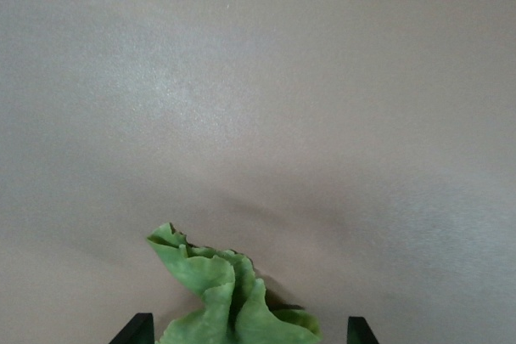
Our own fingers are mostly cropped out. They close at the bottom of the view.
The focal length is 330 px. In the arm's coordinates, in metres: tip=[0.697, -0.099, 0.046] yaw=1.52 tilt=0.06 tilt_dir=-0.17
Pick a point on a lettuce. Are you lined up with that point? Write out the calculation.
Lettuce: at (227, 327)
Where the gripper would land: (253, 310)
Error right in the image ≈ -0.018 m
Error up in the image ≈ -0.016 m
Image right, in the arm's axes = (cos(yaw), sin(yaw)) = (cos(1.52), sin(1.52)) = (0.051, 0.999)
Image up, in the arm's axes = (-sin(yaw), cos(yaw)) = (-0.999, 0.051)
Move = error right × image right + error up × image up = -0.018 × (0.051, 0.999) + (-0.016) × (-0.999, 0.051) = (0.015, -0.019) m
Target = tip + move = (0.697, -0.099) + (0.015, -0.019) = (0.712, -0.118) m
Length of the move = √(0.015² + (-0.019)²) = 0.024 m
Lined up (within 0.02 m)? 0.024 ≥ 0.02, so no
